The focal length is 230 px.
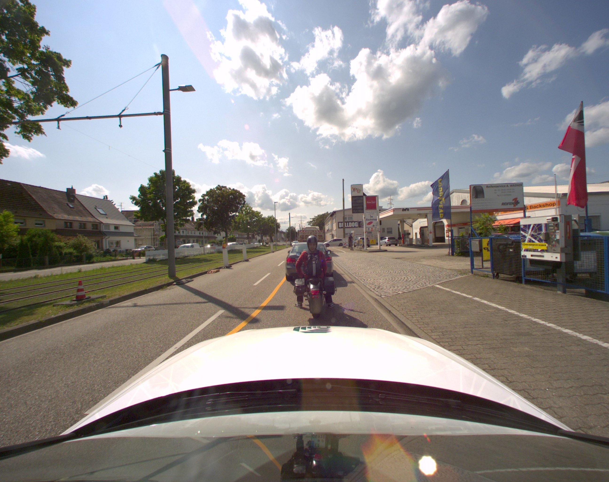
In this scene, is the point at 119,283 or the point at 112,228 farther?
the point at 112,228

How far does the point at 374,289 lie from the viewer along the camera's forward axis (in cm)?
670

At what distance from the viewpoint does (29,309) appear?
588cm

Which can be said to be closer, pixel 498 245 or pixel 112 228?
pixel 498 245

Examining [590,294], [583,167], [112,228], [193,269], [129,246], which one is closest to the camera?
[590,294]

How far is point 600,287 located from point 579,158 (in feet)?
22.2

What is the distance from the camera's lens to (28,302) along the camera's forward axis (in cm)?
701

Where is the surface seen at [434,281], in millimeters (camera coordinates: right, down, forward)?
(3993, 1313, 7266)

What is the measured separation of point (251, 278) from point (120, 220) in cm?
4525

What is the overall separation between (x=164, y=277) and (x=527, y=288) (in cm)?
1363

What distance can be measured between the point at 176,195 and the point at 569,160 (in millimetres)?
28051

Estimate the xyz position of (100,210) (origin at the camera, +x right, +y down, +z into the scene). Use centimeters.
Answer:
(-3572, -485, 3906)

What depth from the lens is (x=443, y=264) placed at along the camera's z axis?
11362mm

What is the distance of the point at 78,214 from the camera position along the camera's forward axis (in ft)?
112

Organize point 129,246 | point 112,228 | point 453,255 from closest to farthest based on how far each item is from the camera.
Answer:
1. point 453,255
2. point 112,228
3. point 129,246

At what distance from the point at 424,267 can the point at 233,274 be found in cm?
896

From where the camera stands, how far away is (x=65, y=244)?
24.4m

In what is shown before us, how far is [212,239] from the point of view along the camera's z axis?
254 ft

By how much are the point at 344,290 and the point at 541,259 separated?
485 cm

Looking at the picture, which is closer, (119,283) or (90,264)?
(119,283)

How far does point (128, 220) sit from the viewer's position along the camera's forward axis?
48344 millimetres

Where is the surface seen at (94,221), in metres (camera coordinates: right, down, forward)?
(-33.48, -2.84, 35.59)

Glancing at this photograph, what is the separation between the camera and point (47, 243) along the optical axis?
808 inches
